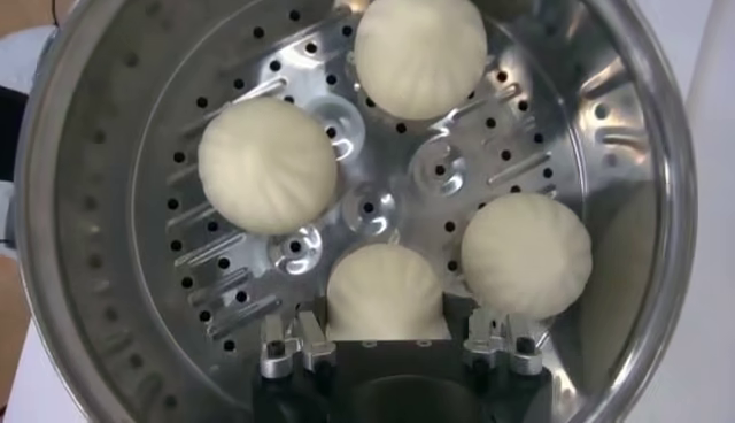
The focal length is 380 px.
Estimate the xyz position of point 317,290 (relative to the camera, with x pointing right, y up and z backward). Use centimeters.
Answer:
(-3.3, -4.4, -23.5)

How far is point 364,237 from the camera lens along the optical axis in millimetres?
236

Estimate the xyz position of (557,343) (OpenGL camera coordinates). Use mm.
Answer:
(114, -76, -229)

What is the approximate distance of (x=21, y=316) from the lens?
1.039 meters

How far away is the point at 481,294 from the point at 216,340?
161mm

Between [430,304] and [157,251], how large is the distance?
0.165m

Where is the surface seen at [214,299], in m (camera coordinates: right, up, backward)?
(-0.095, -0.049, -0.230)

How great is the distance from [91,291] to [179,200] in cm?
7.0

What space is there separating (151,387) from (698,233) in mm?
463

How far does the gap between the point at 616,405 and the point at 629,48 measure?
0.552ft

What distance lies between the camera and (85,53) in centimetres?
16.0

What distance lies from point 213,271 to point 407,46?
171 millimetres

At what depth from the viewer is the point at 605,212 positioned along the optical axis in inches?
8.38

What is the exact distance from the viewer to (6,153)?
67.2 centimetres

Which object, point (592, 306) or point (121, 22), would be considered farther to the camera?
point (592, 306)

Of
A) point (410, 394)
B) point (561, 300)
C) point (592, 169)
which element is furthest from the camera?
point (592, 169)

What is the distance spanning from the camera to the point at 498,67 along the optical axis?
23.7 centimetres

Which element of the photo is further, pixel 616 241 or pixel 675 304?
pixel 616 241

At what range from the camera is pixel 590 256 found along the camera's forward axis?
20.5 cm

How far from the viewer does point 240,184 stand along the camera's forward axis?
18.7 cm

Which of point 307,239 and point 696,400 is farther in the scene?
point 696,400

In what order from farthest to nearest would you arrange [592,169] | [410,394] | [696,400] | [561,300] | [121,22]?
[696,400], [592,169], [561,300], [121,22], [410,394]

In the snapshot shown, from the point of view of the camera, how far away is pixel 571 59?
0.207 meters
